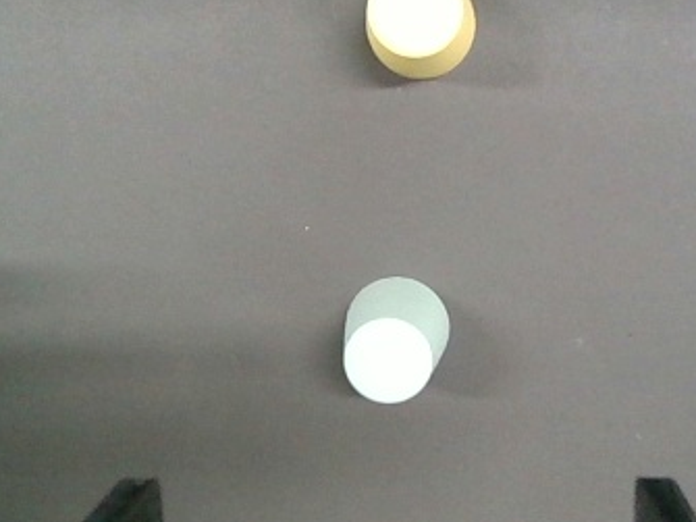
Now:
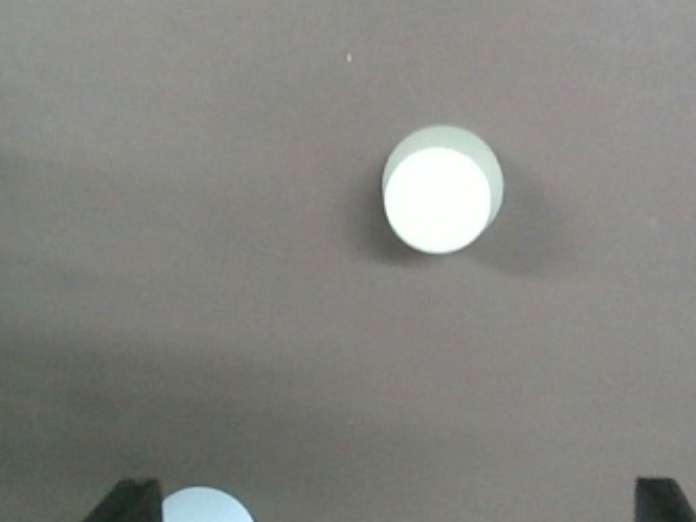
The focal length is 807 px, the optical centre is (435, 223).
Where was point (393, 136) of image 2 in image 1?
[350, 288]
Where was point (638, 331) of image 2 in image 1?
[578, 433]
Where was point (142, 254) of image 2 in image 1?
[145, 406]
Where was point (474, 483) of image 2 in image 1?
out of view
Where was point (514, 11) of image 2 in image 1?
[443, 175]
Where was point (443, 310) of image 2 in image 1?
[409, 431]
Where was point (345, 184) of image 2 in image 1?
[314, 332]
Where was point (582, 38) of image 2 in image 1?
[504, 193]
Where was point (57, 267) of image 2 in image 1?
[73, 423]
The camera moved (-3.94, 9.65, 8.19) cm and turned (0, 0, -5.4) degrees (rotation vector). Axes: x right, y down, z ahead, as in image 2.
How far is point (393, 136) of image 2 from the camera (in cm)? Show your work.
Same point in image 1: (350, 288)
Lens distortion: small
With the camera's turn undone = (350, 288) rotated by (0, 0, 5.4) degrees = (344, 280)
Disparity in y = 280 - 136 = 144 px
Pixels from centre = 280 - 223 = 57 px
Depth = (focal length · move down - pixels from centre · move ahead) / disparity = (807 · 9.65 - 57 · 8.19) / 144 = (7787.55 - 466.83) / 144 = 7320.72 / 144 = 50.8 cm
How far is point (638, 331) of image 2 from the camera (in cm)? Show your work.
Same point in image 1: (578, 433)
Lens distortion: small
With the camera's turn undone = (578, 433) rotated by (0, 0, 5.4) degrees = (558, 446)
Disparity in y = 446 - 331 = 115 px
Pixels from centre = 446 - 223 = 223 px
Depth = (focal length · move down - pixels from centre · move ahead) / disparity = (807 · 9.65 - 223 · 8.19) / 115 = (7787.55 - 1826.37) / 115 = 5961.18 / 115 = 51.8 cm
